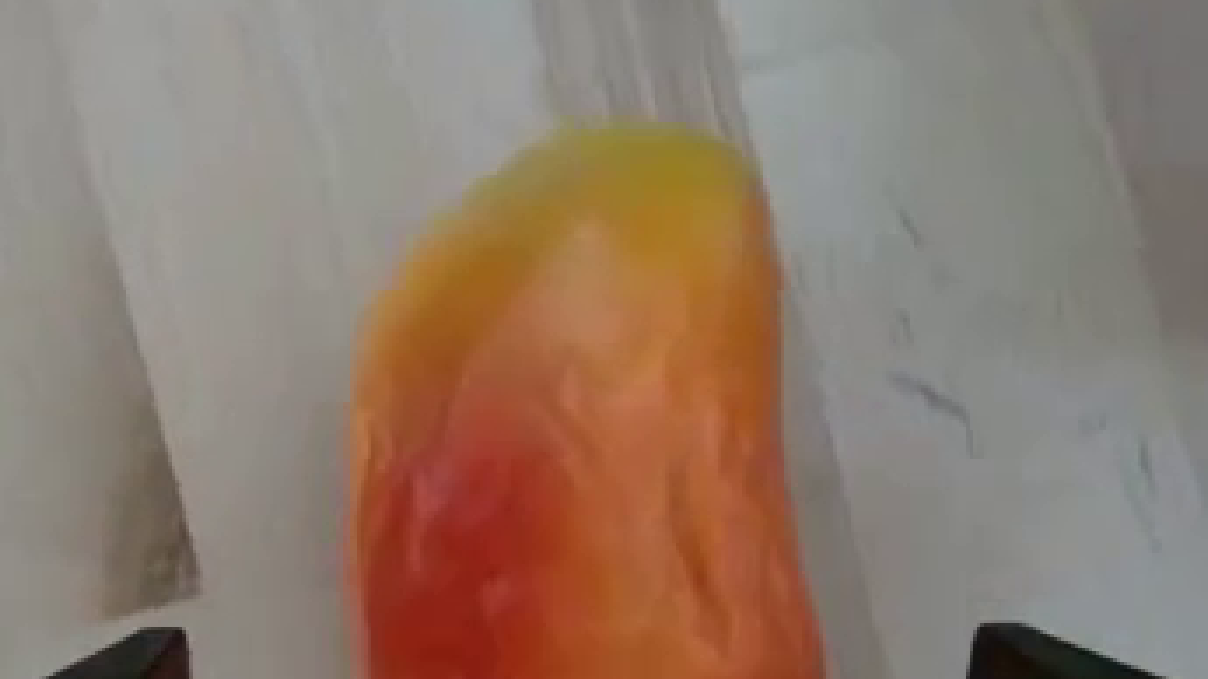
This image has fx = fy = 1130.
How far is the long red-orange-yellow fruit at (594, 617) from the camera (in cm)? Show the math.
Actual size ≈ 4.8 cm
Endpoints: (361, 640), (807, 597)
Size in pixels = √((807 − 361)² + (640 − 597)²) = 448 px
Distance from the camera = focal length × actual size ÷ size in pixels = 1130 × 4.8 ÷ 448 = 12.1 cm
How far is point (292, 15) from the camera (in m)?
0.162
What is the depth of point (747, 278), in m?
0.121
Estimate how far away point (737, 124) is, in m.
0.157
